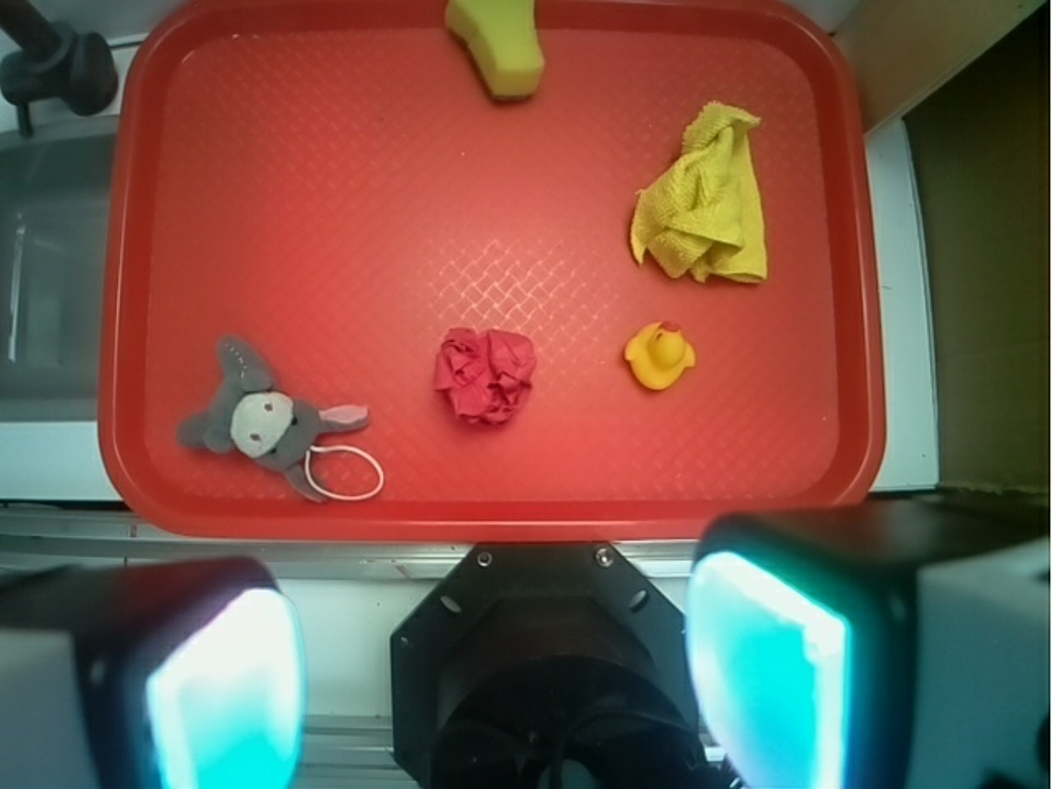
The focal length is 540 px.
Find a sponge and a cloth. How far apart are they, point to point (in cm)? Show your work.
Sponge: pixel (498, 40), depth ≈ 27.6 cm
Cloth: pixel (702, 201), depth ≈ 25.5 cm
Offset across the image ≈ 13.5 cm
Depth offset = 27.6 − 25.5 = 2.1 cm
Distance = √(offset across the image² + depth offset²) = √(13.5² + 2.1²) = 13.7 cm
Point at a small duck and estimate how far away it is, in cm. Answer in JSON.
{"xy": [658, 355], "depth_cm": 27.2}
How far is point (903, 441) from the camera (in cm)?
29.3
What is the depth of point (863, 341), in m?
0.28
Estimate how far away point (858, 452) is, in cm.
27.7
